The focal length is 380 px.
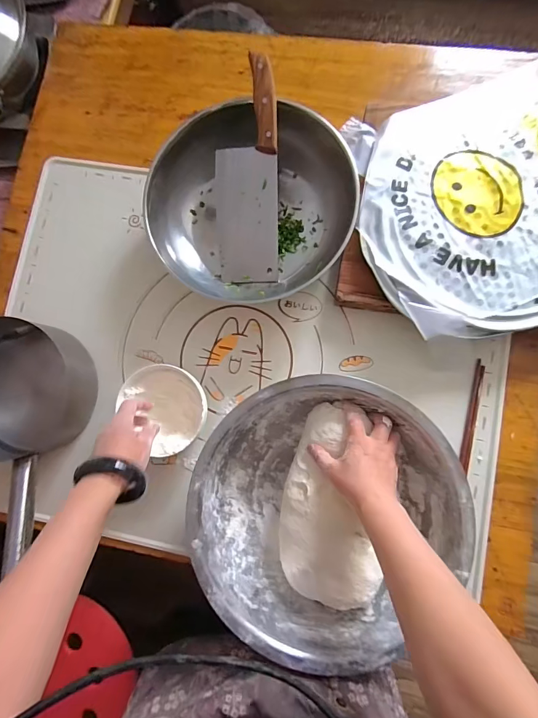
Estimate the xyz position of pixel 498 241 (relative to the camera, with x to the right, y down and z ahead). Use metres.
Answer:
(0.316, -0.162, 0.518)

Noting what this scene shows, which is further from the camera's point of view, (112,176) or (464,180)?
(112,176)

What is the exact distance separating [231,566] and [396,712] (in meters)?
0.252

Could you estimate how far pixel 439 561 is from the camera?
359mm

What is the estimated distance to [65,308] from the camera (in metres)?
0.636

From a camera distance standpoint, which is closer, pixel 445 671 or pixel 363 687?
pixel 445 671

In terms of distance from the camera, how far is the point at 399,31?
4.011ft

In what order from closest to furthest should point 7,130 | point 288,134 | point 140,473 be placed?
1. point 140,473
2. point 288,134
3. point 7,130

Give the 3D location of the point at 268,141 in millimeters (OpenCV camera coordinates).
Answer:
(-1, -315, 545)

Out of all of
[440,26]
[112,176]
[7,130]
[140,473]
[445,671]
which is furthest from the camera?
[440,26]

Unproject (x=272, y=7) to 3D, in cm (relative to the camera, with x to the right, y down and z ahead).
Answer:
(1.1, -119.2, 127.5)

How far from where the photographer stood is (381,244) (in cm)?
53.6

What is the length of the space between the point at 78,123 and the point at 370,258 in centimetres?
58.4

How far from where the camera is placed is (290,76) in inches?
25.43

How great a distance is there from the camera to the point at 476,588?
1.701ft

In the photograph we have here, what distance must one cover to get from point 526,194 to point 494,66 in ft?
0.809

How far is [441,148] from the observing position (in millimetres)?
549

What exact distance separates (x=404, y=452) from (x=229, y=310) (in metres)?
0.336

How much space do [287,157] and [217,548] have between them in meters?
0.605

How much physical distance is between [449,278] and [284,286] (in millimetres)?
239

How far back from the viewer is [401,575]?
1.161 ft

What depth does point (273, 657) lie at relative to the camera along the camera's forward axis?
440mm
